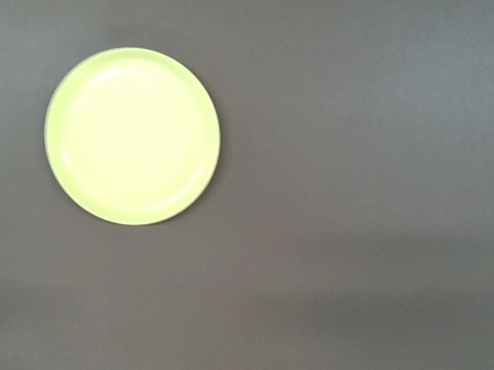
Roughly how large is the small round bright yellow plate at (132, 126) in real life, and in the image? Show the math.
True span ≈ 18.8 cm
Edges: (132, 48), (132, 224)
Span in pixels = 224 - 48 = 176 px
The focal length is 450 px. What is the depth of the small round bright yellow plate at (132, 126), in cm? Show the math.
Depth = focal length * true span / span in pixels = 450 * 18.8 / 176 = 48.1 cm
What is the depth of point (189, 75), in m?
0.468
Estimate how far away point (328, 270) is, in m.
0.520
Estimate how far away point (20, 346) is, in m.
0.553
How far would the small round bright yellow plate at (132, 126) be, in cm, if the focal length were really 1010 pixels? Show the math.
Depth = focal length * true span / span in pixels = 1010 * 18.8 / 176 = 107.9 cm
